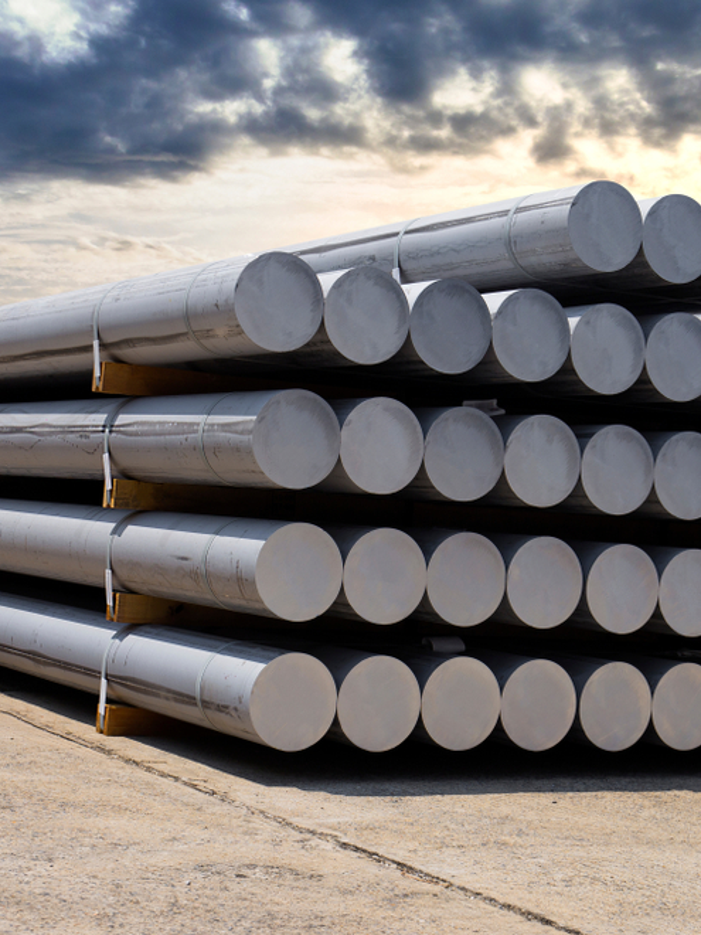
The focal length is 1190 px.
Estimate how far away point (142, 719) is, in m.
5.82
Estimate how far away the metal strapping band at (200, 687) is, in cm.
508.2
